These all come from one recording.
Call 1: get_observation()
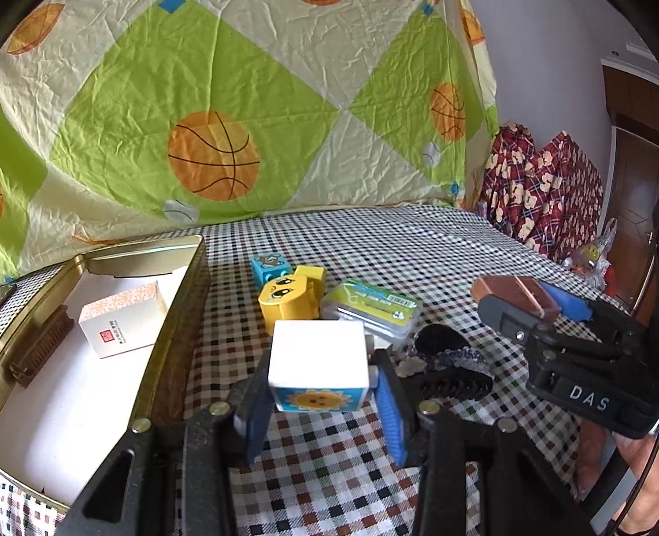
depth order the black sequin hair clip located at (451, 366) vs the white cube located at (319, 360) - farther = the black sequin hair clip
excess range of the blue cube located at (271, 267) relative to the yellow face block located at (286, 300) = 7.0 cm
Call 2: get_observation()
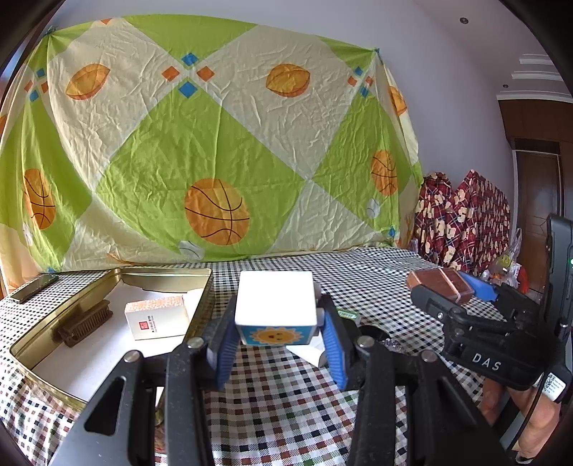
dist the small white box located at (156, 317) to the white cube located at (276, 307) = 19.4 cm
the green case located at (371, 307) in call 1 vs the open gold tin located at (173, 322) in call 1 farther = the green case
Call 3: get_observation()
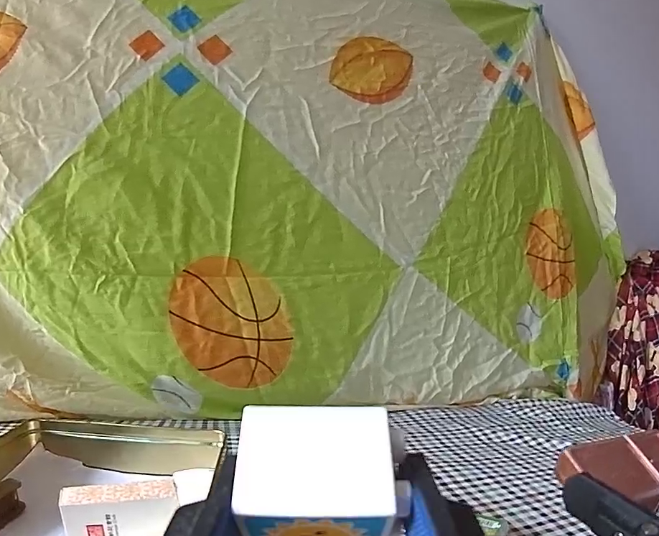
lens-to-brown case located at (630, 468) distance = 14.6 cm
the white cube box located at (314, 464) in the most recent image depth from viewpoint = 9.6 cm
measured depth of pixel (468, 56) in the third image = 69.2 cm
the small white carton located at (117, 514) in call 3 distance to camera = 20.8 cm
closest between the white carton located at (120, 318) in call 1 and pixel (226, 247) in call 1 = the white carton located at (120, 318) in call 1
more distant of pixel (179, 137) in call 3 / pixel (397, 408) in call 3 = pixel (397, 408) in call 3
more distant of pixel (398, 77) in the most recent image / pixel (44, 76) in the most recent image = pixel (398, 77) in the most recent image
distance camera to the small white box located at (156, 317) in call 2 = 21.8 cm
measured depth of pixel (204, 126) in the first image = 35.7 cm
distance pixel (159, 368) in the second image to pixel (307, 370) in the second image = 17.3 cm
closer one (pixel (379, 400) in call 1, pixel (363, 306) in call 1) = pixel (379, 400) in call 1
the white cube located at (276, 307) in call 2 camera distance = 10.0 cm
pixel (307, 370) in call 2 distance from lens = 19.7 cm
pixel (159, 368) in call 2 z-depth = 6.4 cm
